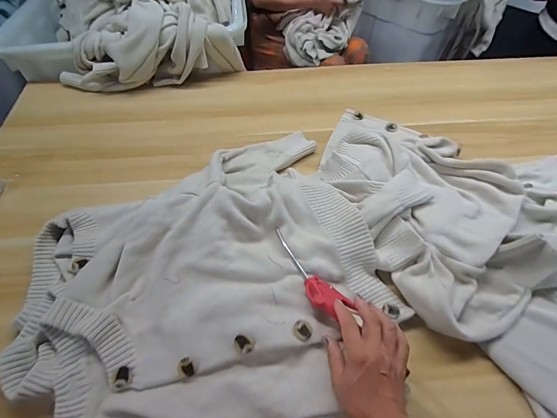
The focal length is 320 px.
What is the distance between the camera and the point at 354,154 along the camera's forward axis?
69.2 centimetres

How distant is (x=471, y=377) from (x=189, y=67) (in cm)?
92.5

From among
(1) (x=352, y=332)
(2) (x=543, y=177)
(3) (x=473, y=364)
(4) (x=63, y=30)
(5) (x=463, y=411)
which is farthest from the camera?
(4) (x=63, y=30)

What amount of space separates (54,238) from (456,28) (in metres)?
1.735

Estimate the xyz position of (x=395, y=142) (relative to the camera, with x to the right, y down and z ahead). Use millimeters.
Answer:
(246, -140, 722)

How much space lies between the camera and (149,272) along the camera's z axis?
18.81 inches

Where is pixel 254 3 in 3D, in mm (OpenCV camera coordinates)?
(-96, -753, 1193)

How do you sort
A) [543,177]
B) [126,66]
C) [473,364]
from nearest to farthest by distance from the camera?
[473,364], [543,177], [126,66]

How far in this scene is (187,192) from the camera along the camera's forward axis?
54.2cm

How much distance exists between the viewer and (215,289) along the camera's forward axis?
45.7 cm

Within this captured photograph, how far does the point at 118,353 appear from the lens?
1.358ft

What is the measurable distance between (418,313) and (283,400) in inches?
9.84

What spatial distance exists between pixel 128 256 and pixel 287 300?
10.16 inches

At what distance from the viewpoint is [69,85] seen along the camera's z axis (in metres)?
0.874

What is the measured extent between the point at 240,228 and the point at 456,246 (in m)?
0.367

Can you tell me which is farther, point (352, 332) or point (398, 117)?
point (398, 117)

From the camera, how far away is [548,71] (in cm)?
117.0

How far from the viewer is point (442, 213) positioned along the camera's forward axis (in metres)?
0.608

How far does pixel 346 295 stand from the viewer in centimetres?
53.0

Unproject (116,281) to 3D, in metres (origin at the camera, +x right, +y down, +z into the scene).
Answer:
(-0.253, 0.114, 0.466)

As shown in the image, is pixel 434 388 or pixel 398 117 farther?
pixel 398 117

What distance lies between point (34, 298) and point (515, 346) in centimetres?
74.6

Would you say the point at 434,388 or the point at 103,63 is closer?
the point at 434,388
